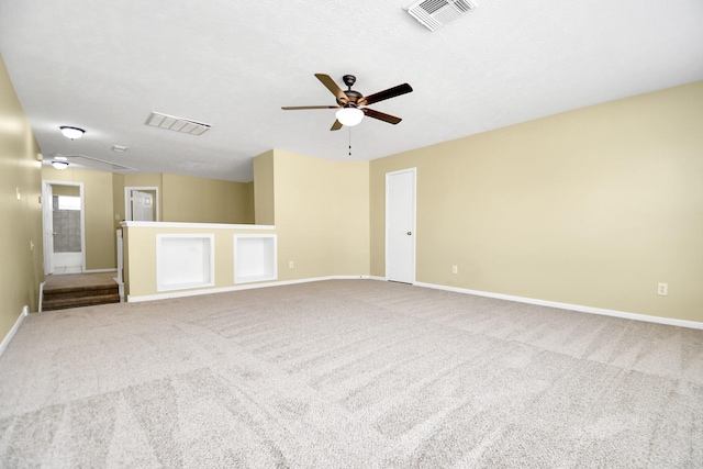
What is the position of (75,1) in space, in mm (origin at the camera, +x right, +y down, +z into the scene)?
(-1902, -1603, 2072)

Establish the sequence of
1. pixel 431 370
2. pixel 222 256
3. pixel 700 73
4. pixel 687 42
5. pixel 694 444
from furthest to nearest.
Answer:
pixel 222 256 > pixel 700 73 > pixel 687 42 > pixel 431 370 > pixel 694 444

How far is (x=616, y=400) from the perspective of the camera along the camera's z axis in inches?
69.5

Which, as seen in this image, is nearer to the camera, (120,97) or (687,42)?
(687,42)

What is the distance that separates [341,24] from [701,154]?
12.5 ft

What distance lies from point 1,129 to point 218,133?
237 centimetres

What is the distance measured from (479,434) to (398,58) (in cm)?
284

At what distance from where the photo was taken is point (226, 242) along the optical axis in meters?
5.25

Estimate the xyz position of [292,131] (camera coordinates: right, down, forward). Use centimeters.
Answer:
(-90, -158, 461)

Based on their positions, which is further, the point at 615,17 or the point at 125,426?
the point at 615,17

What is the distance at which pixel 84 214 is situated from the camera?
7.30m

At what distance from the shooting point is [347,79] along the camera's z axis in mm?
2936

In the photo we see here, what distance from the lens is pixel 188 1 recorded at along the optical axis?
2066mm

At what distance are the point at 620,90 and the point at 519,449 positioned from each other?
12.7 feet

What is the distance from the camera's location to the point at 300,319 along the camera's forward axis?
3.44 meters

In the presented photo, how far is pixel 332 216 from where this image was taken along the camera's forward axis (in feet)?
21.5

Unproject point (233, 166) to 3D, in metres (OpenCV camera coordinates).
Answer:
(-2.73, -1.57, 6.95)

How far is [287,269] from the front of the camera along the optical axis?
591 cm

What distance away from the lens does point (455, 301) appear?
170 inches

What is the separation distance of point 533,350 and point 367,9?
2.94 m

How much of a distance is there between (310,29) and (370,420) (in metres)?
2.70

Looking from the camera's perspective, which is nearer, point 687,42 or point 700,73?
point 687,42

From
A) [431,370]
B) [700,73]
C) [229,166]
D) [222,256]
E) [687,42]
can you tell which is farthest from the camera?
[229,166]
